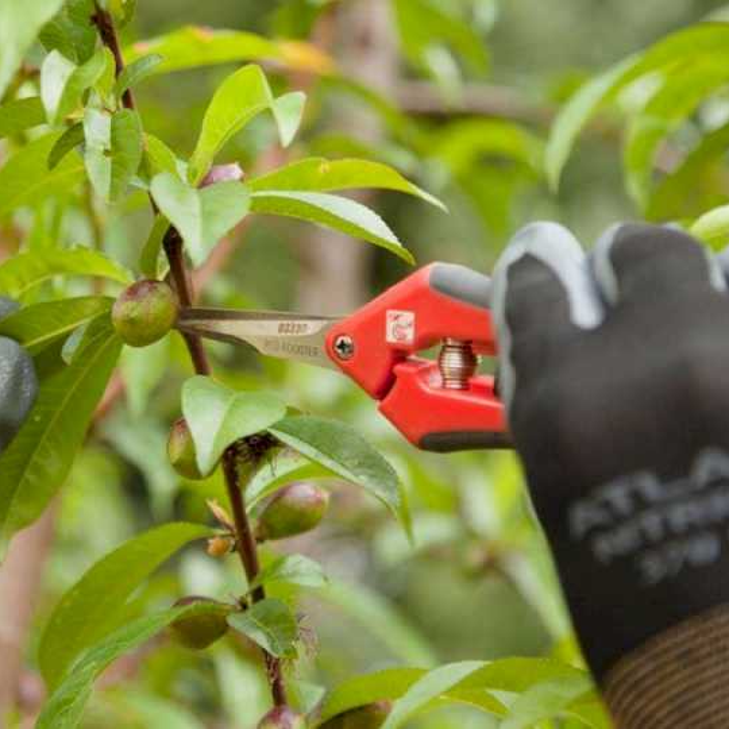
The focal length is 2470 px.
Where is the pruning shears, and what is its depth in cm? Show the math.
Pixel: (394, 353)
Opposite edges: (181, 312), (492, 377)
Size in the image = sqrt((492 - 181)^2 + (377 - 312)^2) = 318 px
Real size: about 9.9 cm
Distance = focal length * real size / size in the image = 2470 * 9.9 / 318 = 76.9 cm
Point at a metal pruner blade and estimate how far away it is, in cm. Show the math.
Pixel: (265, 332)
Opposite edges: (178, 317), (326, 343)
Size in the image = sqrt((326 - 178)^2 + (343 - 317)^2) = 150 px
Real size: about 4.9 cm
Distance = focal length * real size / size in the image = 2470 * 4.9 / 150 = 80.7 cm
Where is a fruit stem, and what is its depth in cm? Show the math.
Pixel: (250, 554)
Opposite edges: (231, 446), (280, 705)
Size in the image = sqrt((280 - 231)^2 + (705 - 446)^2) = 264 px
Real size: about 8.8 cm
Distance = focal length * real size / size in the image = 2470 * 8.8 / 264 = 82.3 cm
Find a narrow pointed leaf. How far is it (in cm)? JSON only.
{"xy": [46, 440], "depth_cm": 85.1}
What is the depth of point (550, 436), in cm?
68.5
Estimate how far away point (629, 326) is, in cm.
68.8
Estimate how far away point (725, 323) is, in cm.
67.8
